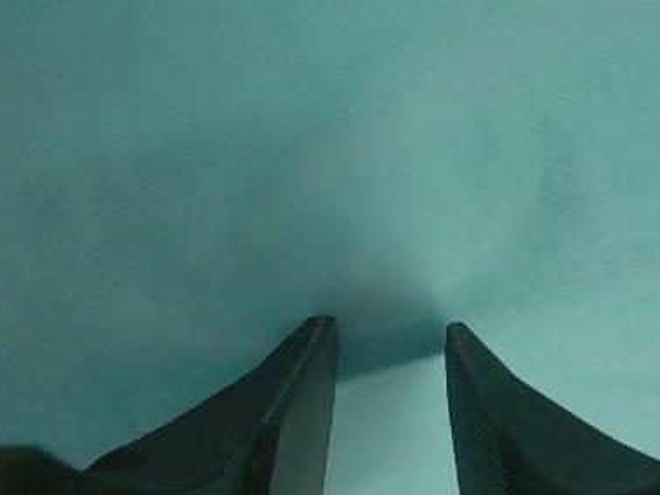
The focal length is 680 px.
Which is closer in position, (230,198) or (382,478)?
(230,198)

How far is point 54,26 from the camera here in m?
0.11

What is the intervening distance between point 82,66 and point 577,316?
4.89 inches

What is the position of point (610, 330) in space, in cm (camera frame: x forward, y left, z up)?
(17.1, -7.3, -2.2)

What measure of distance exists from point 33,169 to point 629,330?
144 millimetres

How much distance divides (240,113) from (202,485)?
79mm

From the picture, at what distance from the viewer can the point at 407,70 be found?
129 mm

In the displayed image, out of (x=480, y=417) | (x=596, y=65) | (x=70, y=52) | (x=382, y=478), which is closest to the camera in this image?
(x=480, y=417)

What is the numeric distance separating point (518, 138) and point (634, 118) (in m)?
0.03

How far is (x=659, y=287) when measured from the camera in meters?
0.17

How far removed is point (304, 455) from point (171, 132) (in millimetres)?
61

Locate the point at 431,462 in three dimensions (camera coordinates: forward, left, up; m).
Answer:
(0.179, -0.027, -0.057)

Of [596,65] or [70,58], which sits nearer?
[70,58]

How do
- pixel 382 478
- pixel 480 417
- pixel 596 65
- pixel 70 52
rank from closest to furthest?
pixel 480 417 → pixel 70 52 → pixel 596 65 → pixel 382 478

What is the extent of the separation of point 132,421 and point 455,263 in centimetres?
7.9

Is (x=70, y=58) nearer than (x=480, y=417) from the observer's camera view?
No

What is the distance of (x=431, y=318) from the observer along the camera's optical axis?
157mm

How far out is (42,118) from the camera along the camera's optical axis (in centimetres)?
12.0

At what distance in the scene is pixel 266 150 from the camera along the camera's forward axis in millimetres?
131

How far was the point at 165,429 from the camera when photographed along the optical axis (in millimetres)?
88

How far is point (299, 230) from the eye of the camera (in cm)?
14.0

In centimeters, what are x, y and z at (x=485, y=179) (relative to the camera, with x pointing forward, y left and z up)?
(14.3, -3.3, 1.4)

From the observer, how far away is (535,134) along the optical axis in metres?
0.14
